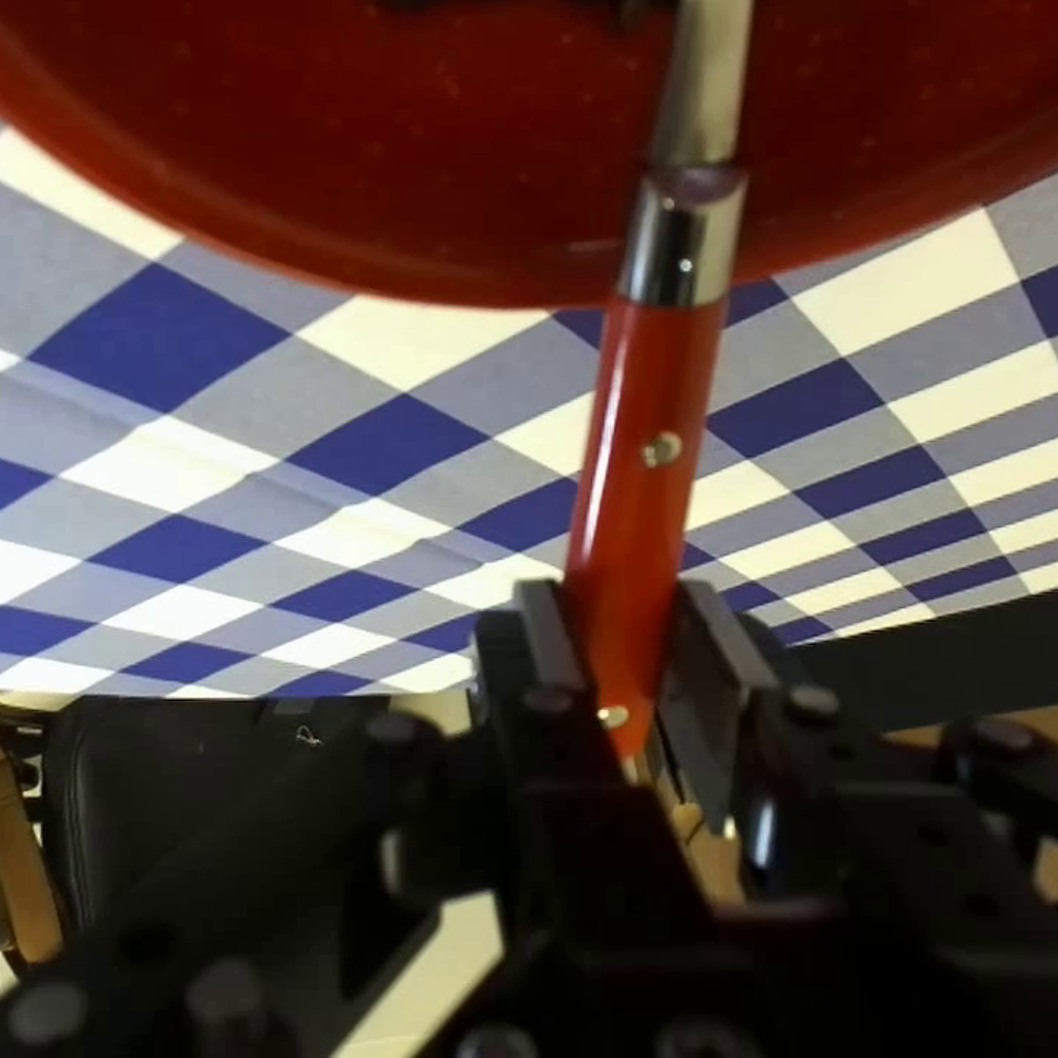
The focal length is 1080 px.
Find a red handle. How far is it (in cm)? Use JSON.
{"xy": [657, 340], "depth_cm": 13.0}
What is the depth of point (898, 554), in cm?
46.1
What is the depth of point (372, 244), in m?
0.140
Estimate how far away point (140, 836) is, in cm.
103.1
